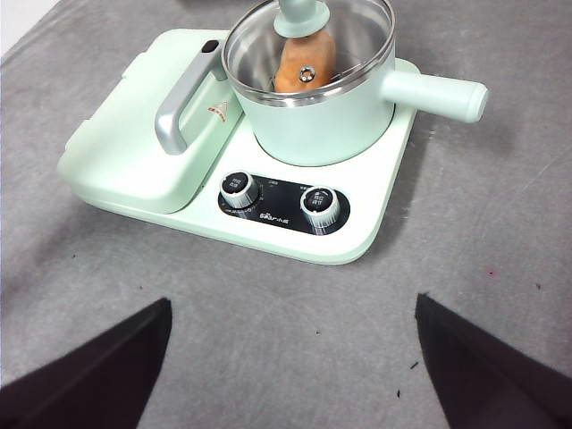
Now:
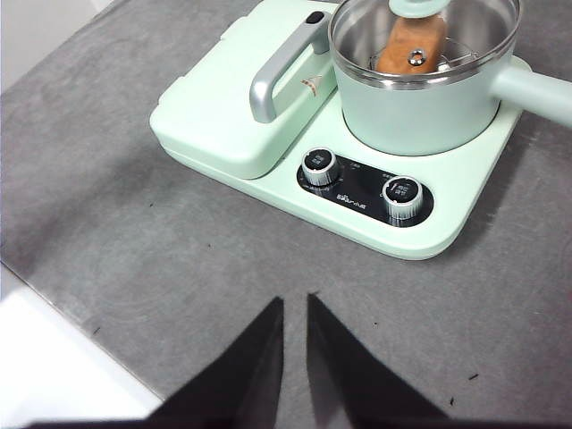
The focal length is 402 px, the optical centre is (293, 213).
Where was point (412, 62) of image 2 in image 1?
[303, 79]
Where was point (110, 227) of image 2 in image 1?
[32, 288]
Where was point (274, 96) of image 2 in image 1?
[182, 127]
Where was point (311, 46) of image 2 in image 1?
[211, 73]
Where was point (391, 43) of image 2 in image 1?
[284, 63]
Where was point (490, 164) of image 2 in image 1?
[395, 162]
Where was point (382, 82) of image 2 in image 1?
[283, 101]
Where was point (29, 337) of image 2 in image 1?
out of view
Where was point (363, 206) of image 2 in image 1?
[286, 221]
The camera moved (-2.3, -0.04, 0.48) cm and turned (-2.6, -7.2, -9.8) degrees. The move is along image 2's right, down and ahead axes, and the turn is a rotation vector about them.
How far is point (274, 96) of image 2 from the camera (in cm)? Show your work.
Match in image 1: (182, 127)
Lens distortion: small
Without the rotation = (182, 127) rotated by (2.6, 7.2, 9.8) degrees = (251, 97)
Disparity in x = 251 - 274 = -23 px
Pixels from centre = 251 - 293 = -42 px
Depth = (focal length * move right - pixels from centre * move ahead) / disparity = (402 * (-2.3) - (-42) * 0.48) / (-23) = (-924.6 - (-20.16)) / (-23) = -904.44 / (-23) = 39.3 cm
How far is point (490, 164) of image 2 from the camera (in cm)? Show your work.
Match in image 1: (395, 162)
Lens distortion: small
Without the rotation = (395, 162) rotated by (2.6, 7.2, 9.8) degrees = (461, 164)
Disparity in x = 461 - 490 = -29 px
Pixels from centre = 461 - 293 = 168 px
Depth = (focal length * move right - pixels from centre * move ahead) / disparity = (402 * (-2.3) - 168 * 0.48) / (-29) = (-924.6 - 80.64) / (-29) = -1005.24 / (-29) = 34.7 cm
